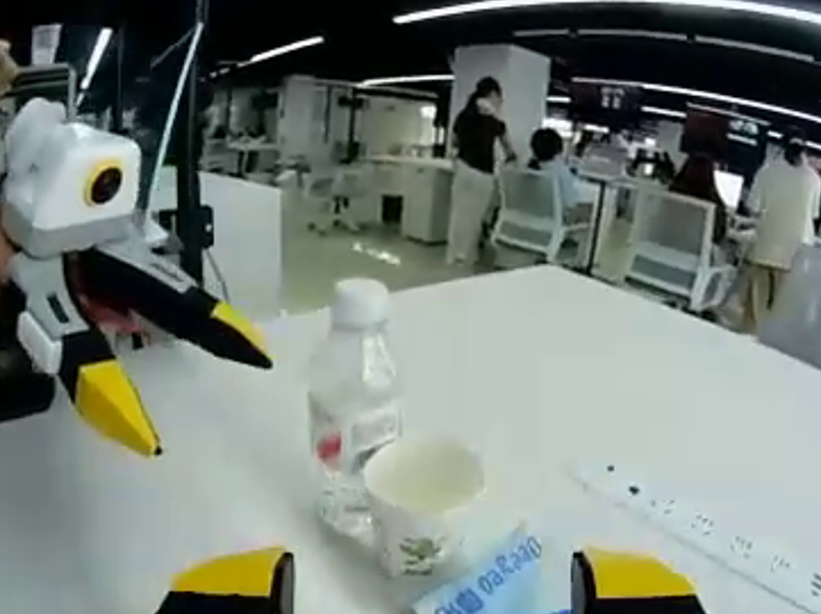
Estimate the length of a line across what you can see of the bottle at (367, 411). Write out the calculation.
Physical size ≈ 5.5 cm
Edges: (310, 411), (401, 411)
Size in the image = 401 - 310 = 91 px
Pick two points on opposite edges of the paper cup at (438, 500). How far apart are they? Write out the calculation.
Physical size ≈ 5.8 cm
Edges: (375, 511), (478, 494)
Size in the image = √((478 - 375)² + (511 - 494)²) = 104 px
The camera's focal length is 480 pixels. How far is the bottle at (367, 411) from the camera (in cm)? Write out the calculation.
Distance from the camera = focal length · physical size / size in the image = 480 · 5.5 / 91 = 29.0 cm
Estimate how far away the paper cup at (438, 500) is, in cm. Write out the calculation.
Distance from the camera = focal length · physical size / size in the image = 480 · 5.8 / 104 = 26.8 cm
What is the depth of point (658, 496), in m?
0.37
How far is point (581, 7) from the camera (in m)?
4.14
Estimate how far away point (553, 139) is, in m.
2.74
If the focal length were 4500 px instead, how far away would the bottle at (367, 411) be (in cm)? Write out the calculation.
Distance from the camera = focal length · physical size / size in the image = 4500 · 5.5 / 91 = 272.0 cm
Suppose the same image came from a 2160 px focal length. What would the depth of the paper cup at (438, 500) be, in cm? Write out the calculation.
Distance from the camera = focal length · physical size / size in the image = 2160 · 5.8 / 104 = 120.5 cm
